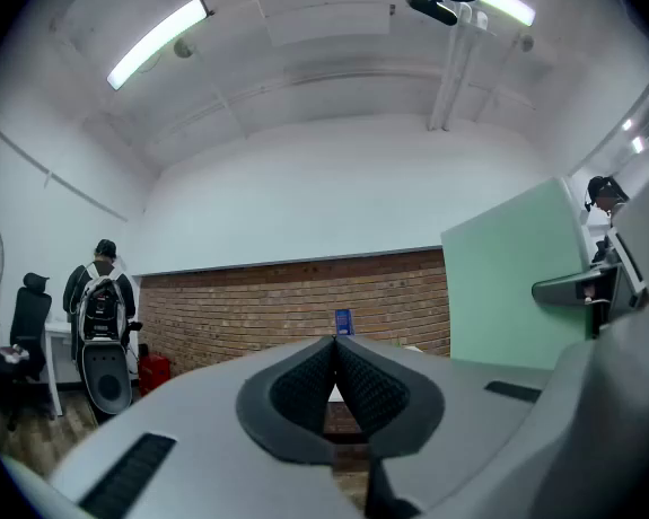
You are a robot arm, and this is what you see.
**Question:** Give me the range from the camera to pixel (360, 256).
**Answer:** 1.27 meters.

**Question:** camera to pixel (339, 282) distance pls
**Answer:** 1.25 meters.

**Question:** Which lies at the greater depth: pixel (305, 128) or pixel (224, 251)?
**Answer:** Pixel (305, 128).

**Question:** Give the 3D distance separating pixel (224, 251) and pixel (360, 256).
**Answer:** 1.10 meters.

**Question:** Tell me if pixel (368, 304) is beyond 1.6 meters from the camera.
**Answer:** No.

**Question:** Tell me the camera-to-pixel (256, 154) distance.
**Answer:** 1.56 meters.

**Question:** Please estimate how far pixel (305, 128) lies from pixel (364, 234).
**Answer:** 1.42 meters.

